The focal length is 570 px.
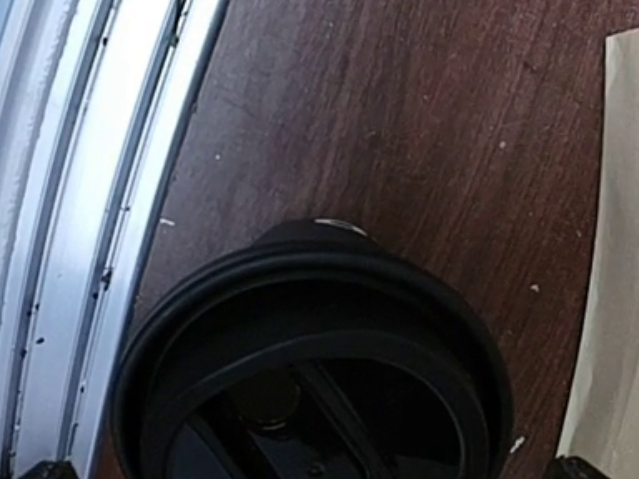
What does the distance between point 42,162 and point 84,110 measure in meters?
0.028

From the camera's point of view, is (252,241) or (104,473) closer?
(252,241)

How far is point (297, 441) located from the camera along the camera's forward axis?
105 millimetres

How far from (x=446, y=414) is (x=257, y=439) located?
0.037 meters

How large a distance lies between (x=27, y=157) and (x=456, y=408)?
0.634ft

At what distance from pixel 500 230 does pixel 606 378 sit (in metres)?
0.075

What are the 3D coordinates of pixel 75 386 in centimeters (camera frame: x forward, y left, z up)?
(23.3, 10.9, -6.8)

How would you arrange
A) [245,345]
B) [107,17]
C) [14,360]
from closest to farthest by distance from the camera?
1. [245,345]
2. [107,17]
3. [14,360]

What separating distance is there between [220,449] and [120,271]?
0.138m

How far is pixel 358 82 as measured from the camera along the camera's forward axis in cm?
20.6

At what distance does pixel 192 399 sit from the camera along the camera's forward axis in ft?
0.313

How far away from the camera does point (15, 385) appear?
0.233m

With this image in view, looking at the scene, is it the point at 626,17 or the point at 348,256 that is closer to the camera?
the point at 348,256

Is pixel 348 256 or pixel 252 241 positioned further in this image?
pixel 252 241

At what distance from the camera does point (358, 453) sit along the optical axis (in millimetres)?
105

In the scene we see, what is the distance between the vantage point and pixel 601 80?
0.677 ft

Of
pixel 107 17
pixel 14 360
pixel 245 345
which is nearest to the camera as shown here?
pixel 245 345

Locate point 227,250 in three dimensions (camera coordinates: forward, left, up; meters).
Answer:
(0.220, 0.036, -0.004)

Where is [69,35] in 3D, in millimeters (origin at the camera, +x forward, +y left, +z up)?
(200, 100, 80)

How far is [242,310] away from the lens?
0.104 metres

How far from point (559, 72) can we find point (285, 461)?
18.0 cm

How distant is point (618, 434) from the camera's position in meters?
0.185

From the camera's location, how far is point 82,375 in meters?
0.232
